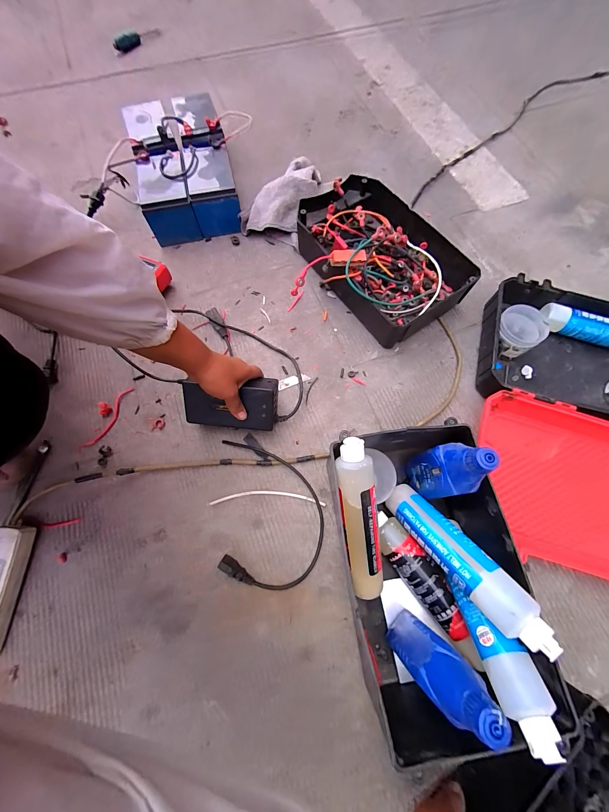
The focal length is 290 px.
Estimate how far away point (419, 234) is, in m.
0.545
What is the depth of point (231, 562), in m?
0.456
